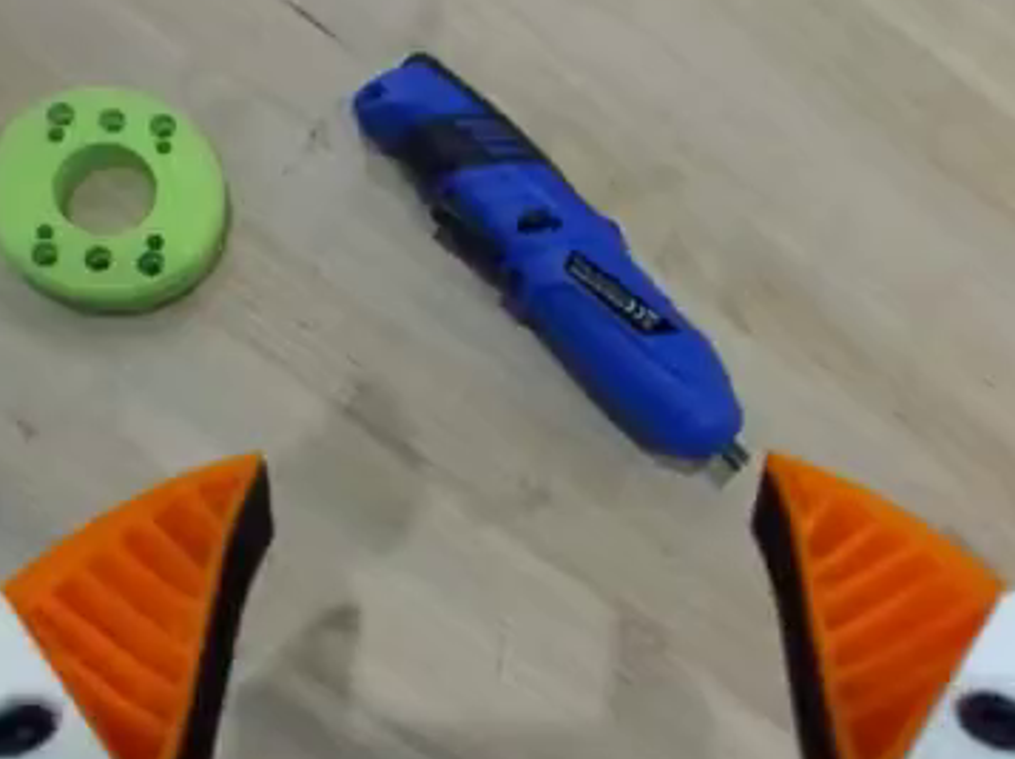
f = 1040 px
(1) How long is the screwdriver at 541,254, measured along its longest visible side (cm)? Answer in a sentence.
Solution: Taking its longest dimension, the screwdriver at 541,254 measures about 21.7 centimetres.
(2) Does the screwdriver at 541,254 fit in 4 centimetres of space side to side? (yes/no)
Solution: No.
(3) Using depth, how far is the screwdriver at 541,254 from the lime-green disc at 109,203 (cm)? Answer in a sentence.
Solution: The lime-green disc at 109,203 lies at a distance from the screwdriver at 541,254 of about 17.3 centimetres.
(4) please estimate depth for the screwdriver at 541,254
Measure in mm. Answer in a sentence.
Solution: The camera is separated from the screwdriver at 541,254 by 405 millimetres.
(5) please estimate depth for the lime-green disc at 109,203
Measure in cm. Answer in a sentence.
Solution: The distance from the camera to the lime-green disc at 109,203 is 41.5 centimetres.
